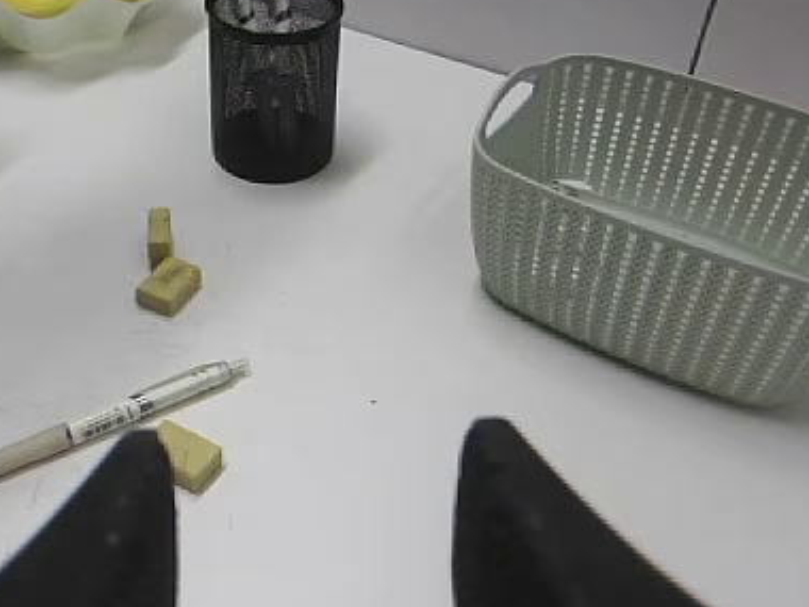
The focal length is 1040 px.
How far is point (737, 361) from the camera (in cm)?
48.5
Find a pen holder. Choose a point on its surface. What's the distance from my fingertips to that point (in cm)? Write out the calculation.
Where the fingertips would meet: at (319, 504), depth ≈ 12.1 cm
Pen holder: at (271, 69), depth ≈ 59.2 cm
Ahead = object depth - fingertip depth = 59.2 - 12.1 = 47.1 cm
Right of the fingertips ≈ -3.2 cm
Down from the fingertips ≈ -14.8 cm
Distance = √(ahead² + right² + down²) = √(47.1² + (-3.2)² + (-14.8)²) = 49.5 cm
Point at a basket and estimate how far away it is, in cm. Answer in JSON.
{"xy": [626, 177], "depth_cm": 61.6}
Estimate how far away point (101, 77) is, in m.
0.730
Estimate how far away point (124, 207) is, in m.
0.615
